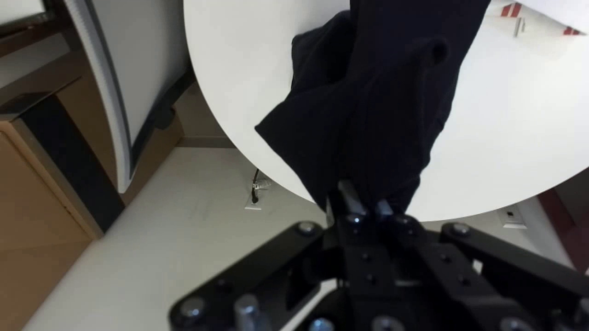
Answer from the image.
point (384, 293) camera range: 8.4 cm
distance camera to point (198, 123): 178.1 cm
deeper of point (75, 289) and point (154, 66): point (75, 289)
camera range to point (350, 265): 9.6 cm
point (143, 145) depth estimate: 65.8 cm
